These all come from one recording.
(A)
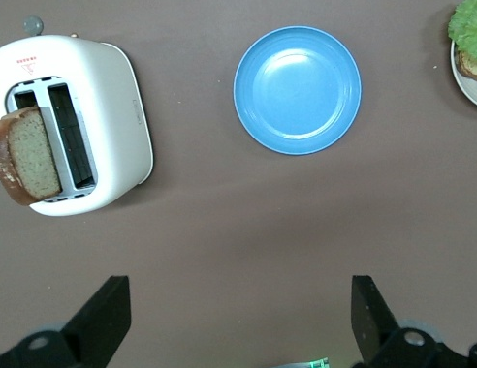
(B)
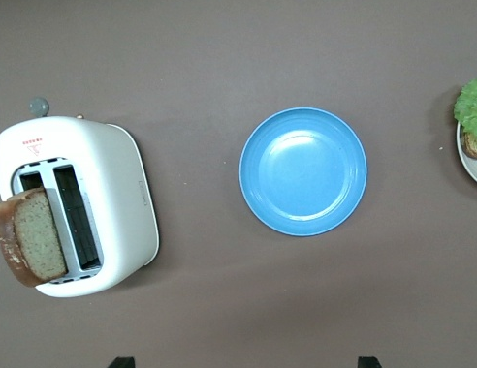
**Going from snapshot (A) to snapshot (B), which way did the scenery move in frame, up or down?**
down

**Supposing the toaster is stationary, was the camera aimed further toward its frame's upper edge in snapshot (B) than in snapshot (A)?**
yes

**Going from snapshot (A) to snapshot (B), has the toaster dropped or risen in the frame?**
dropped

